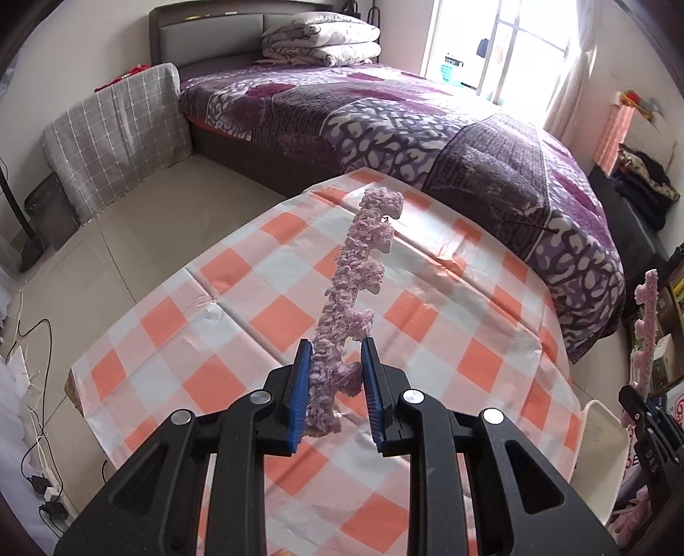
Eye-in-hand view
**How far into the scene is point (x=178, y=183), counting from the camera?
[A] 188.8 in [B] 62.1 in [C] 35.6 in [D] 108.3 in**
C

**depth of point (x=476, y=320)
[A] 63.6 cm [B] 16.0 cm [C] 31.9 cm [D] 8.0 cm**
C

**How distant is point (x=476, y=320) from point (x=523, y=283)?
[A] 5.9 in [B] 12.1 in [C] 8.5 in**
A

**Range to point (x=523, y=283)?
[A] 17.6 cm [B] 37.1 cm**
B

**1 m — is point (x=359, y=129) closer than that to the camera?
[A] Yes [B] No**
A

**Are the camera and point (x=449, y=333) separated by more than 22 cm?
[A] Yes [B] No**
A

